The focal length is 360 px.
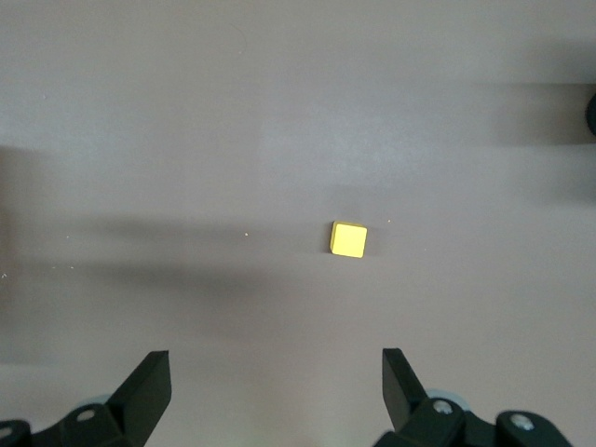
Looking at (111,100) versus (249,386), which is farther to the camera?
(249,386)

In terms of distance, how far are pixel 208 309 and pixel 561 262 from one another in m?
0.63

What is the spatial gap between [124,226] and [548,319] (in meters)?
0.78

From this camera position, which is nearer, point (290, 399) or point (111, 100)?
point (111, 100)

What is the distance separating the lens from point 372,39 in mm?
585

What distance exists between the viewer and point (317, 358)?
656mm

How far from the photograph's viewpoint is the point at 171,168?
0.61 metres

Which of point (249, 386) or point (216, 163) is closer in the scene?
point (216, 163)

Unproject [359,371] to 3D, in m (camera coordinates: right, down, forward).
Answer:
(0.109, 0.268, 0.659)

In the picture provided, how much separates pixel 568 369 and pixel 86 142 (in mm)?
950

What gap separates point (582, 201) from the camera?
618 millimetres

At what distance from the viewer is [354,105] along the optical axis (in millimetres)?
599

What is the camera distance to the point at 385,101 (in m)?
0.60

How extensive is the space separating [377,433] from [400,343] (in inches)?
7.27

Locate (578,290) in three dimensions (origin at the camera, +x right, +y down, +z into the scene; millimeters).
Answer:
(498, 116, 638)

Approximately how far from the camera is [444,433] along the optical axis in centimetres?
9.5

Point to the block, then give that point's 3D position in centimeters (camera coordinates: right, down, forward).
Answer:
(349,238), at (7.9, 2.2, 58.1)

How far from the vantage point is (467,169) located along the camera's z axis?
0.61 m
